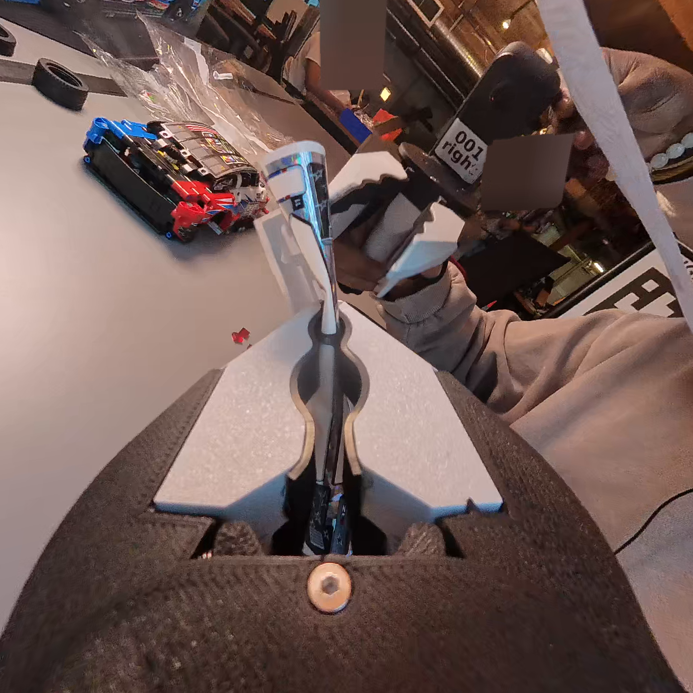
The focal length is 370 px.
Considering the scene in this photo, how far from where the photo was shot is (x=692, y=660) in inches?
8.03

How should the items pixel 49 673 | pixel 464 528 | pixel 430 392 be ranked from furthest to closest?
pixel 430 392
pixel 464 528
pixel 49 673

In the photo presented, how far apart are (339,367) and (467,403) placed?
39mm

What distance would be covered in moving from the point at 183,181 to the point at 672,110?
40.8 centimetres

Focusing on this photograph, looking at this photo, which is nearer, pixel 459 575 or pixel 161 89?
pixel 459 575

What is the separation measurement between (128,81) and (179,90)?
0.207 feet

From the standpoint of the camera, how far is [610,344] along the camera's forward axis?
377 millimetres

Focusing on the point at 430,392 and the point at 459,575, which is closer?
the point at 459,575

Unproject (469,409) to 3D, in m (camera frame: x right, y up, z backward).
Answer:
(0.028, -0.015, -0.086)

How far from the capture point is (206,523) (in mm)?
62

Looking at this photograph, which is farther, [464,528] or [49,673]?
[464,528]

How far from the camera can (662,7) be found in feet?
9.607

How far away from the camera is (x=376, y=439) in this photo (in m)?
0.078

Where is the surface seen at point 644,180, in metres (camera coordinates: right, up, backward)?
(0.109, 0.061, -0.137)

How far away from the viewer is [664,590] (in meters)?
0.228

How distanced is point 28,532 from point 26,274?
0.151 meters

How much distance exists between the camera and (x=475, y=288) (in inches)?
53.70

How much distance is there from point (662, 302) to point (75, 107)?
3.204 feet

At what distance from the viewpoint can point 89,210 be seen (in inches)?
11.21

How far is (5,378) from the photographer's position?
0.170 m

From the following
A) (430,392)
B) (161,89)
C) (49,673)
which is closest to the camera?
(49,673)

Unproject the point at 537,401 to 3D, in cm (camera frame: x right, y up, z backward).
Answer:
(20.7, -6.0, -41.1)

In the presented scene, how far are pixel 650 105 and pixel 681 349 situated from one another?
206 mm
